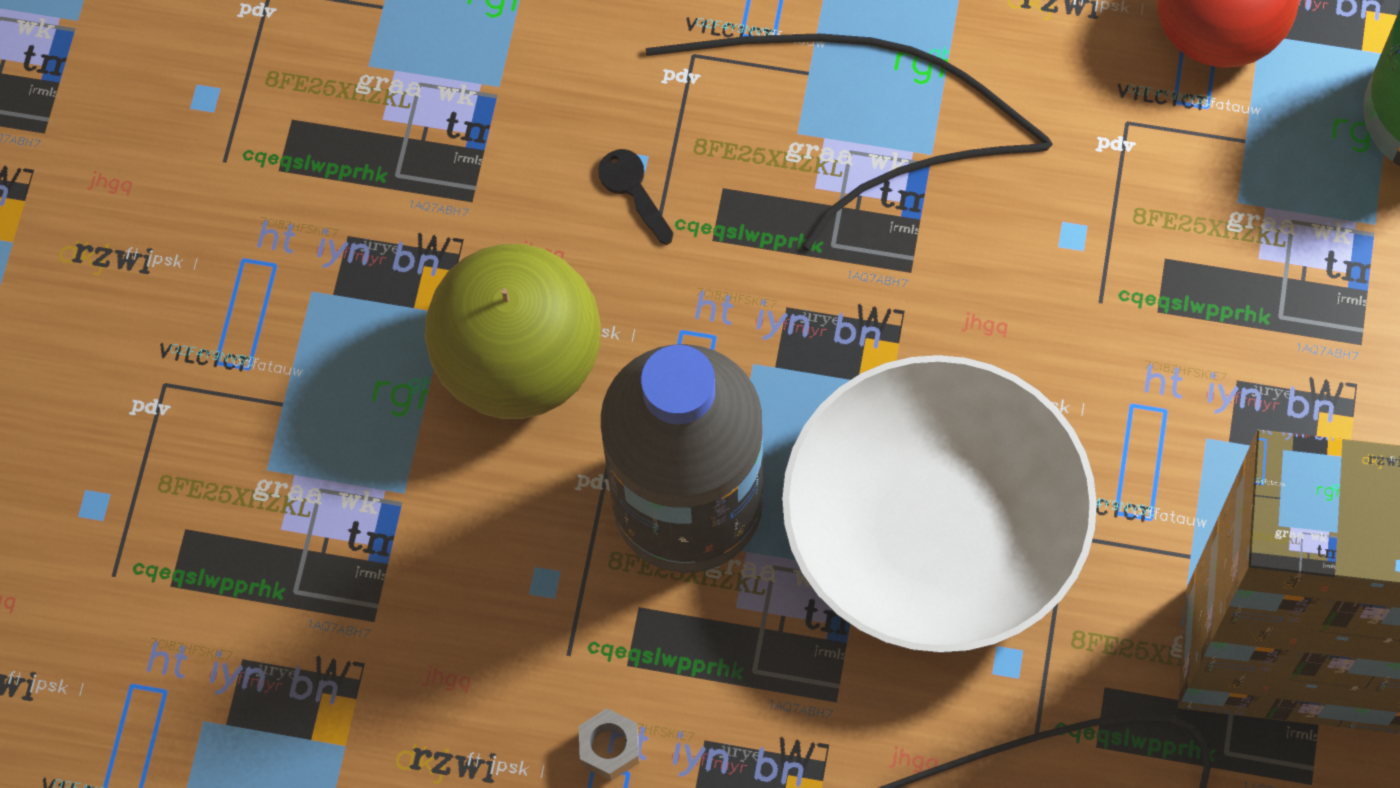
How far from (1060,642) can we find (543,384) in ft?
0.849

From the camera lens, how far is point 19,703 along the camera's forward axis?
1317mm

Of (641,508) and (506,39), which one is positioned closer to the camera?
(641,508)

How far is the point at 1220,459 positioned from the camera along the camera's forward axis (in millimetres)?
1347

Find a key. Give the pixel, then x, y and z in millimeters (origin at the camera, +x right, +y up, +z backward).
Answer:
(630, 183), at (-33, 100, -1399)

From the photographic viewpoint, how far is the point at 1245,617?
1170mm

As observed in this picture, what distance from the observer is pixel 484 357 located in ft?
4.270

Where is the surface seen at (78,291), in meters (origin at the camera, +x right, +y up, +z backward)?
(-0.294, 0.048, -1.389)

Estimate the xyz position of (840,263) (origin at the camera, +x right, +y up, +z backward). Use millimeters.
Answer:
(66, 62, -1386)

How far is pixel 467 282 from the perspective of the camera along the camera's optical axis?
1.311m

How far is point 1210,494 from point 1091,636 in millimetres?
88

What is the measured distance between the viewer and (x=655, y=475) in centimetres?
122.9

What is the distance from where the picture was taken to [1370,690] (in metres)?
1.242

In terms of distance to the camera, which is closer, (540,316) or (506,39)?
(540,316)

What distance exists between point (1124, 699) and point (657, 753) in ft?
0.686

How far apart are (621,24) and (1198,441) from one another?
1.134ft

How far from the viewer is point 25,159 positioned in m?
1.415

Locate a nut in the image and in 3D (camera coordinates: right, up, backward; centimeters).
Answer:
(603, 725), at (-4.3, -14.6, -129.7)
